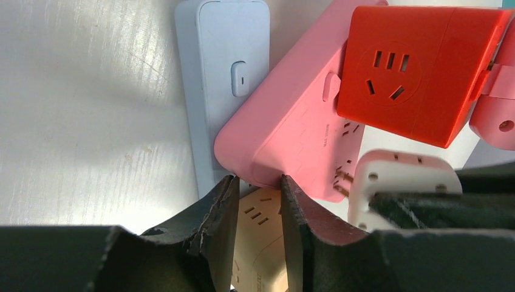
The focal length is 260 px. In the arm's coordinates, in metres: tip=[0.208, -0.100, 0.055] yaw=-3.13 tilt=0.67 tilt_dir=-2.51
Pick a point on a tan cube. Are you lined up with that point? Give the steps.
Tan cube: pixel (261, 244)
Where the gripper would land if lowered vertically: (254, 180)
Offset right in the picture: about -0.012 m, ignoring height (the point only appears right of the landing spot because of the viewpoint)
Offset up in the picture: about -0.020 m
Picture right, in the arm's axes = (cos(yaw), sin(yaw)) = (cos(-3.13), sin(-3.13)) = (-1.000, -0.012)
Picture up, in the arm's axes = (-sin(yaw), cos(yaw)) = (0.012, -1.000)
Move = offset right * picture right + offset up * picture up = -0.012 * (-1.000, -0.012) + (-0.020) * (0.012, -1.000) = (0.012, 0.020) m
Goal = tip + move = (0.208, -0.100) + (0.012, 0.020) = (0.220, -0.080) m
Distance to move = sqrt(0.012^2 + 0.020^2) = 0.023 m
Lined up (within 0.02 m)? 0.023 >= 0.02, so no
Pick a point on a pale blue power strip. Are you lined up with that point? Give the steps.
Pale blue power strip: pixel (221, 73)
Where the gripper would land if lowered vertically: (254, 180)
Offset right in the picture: about -0.008 m
Offset up in the picture: about 0.057 m
Picture right, in the arm's axes = (cos(yaw), sin(yaw)) = (cos(-3.13), sin(-3.13)) = (-1.000, -0.012)
Picture up, in the arm's axes = (-sin(yaw), cos(yaw)) = (0.012, -1.000)
Move = offset right * picture right + offset up * picture up = -0.008 * (-1.000, -0.012) + 0.057 * (0.012, -1.000) = (0.009, -0.057) m
Goal = tip + move = (0.208, -0.100) + (0.009, -0.057) = (0.217, -0.157) m
Distance to move = sqrt(0.009^2 + (-0.057)^2) = 0.058 m
Lined up (within 0.02 m)? 0.058 >= 0.02, so no
